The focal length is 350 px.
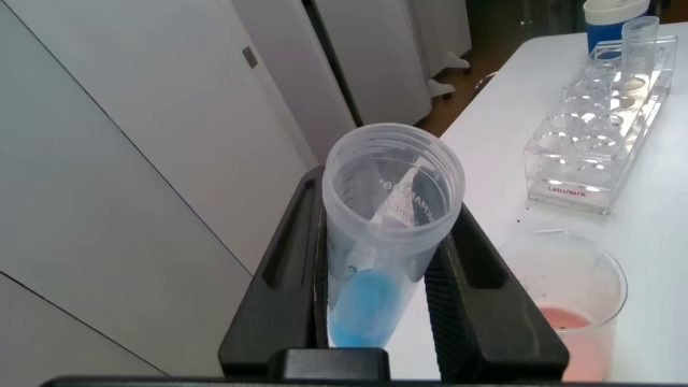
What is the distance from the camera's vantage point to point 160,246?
3.318ft

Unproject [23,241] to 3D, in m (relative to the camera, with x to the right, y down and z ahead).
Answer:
(-0.724, 0.113, 0.791)

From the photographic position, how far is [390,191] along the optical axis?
0.359 ft

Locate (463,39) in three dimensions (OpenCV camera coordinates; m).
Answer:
(0.788, -0.958, 2.165)

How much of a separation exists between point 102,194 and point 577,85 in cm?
101.3

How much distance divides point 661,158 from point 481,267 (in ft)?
1.434

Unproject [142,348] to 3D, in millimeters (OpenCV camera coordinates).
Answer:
(-588, 471, 1035)

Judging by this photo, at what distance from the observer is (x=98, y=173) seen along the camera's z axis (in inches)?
34.05

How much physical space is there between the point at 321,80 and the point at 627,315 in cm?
95.3

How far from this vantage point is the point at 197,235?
108.3 cm

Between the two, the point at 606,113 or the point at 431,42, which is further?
the point at 431,42

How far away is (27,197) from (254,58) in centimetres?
60.3

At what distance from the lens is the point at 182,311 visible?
3.598 feet

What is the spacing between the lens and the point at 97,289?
920mm

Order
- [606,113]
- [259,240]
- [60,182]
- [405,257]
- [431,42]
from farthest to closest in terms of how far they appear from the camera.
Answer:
1. [431,42]
2. [259,240]
3. [60,182]
4. [606,113]
5. [405,257]

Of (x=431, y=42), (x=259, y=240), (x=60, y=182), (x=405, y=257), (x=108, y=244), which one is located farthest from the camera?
(x=431, y=42)

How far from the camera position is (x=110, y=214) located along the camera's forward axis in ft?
2.964

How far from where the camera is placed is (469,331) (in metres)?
0.070

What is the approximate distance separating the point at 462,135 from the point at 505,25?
2.356 m

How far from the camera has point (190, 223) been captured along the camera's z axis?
41.80 inches

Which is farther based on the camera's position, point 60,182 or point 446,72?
point 446,72

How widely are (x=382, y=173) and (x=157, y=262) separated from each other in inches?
42.53

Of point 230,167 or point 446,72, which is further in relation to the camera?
point 446,72
